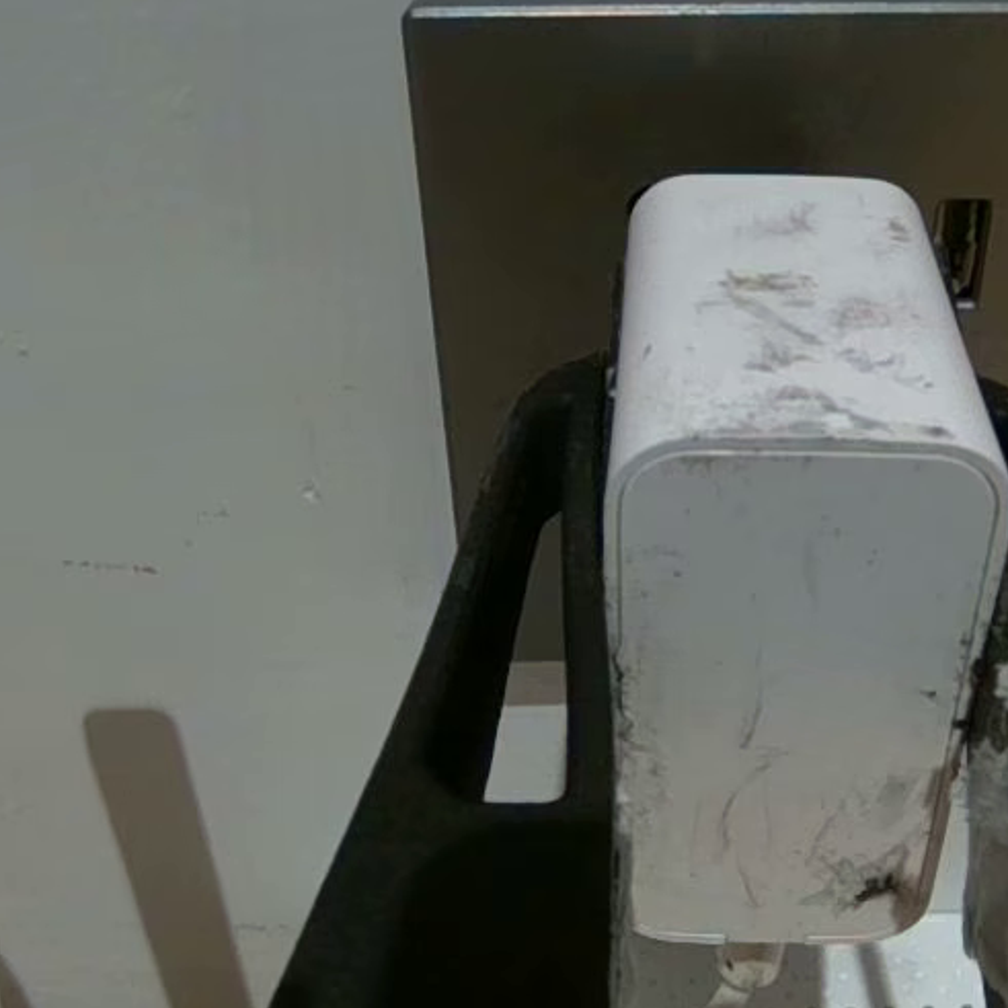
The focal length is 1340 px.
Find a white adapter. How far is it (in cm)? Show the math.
Location: (807, 493)
Opposite edges: (606, 559), (1002, 559)
Size in pixels = 1002 − 606 = 396 px
Real size ≈ 3.0 cm
Distance = focal length × real size / size in pixels = 1340 × 3.0 / 396 = 10.2 cm
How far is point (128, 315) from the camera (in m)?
0.160
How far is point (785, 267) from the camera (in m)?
0.113
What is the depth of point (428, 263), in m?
0.145
